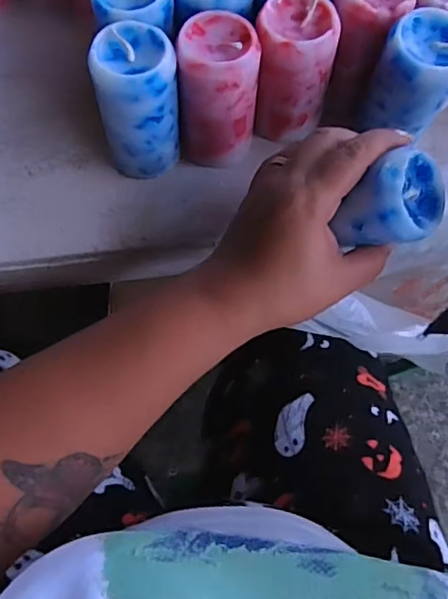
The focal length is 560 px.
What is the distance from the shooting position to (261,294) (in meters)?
0.291

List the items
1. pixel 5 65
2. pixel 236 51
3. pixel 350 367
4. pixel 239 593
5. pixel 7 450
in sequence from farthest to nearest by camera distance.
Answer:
pixel 350 367 > pixel 5 65 > pixel 236 51 > pixel 7 450 > pixel 239 593

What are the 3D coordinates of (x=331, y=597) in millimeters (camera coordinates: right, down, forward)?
(44, 119, 236)

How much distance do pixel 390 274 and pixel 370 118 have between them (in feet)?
0.768

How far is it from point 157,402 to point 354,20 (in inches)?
10.27

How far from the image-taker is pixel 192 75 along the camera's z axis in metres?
0.326

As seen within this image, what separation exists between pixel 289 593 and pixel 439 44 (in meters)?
0.301

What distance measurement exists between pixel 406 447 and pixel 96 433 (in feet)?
0.962

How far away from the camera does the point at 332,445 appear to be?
18.14 inches

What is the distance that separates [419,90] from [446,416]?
2.957 ft

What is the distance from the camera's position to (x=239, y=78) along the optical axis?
32.3 cm

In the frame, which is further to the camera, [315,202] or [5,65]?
[5,65]

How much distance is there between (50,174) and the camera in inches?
15.58

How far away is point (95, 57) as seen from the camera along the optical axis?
1.028 feet

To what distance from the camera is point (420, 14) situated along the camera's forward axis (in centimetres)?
33.0

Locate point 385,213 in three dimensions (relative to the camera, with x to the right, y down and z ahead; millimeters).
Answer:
(83, -45, 288)

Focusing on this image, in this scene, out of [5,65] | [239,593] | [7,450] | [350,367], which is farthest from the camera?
[350,367]

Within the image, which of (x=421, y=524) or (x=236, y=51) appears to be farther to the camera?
(x=421, y=524)

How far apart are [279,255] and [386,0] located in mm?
191

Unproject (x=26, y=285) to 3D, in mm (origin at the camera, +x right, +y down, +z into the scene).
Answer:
(-139, -11, 400)

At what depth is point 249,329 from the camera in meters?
0.300

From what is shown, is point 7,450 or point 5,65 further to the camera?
point 5,65

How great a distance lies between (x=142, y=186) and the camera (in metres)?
0.392
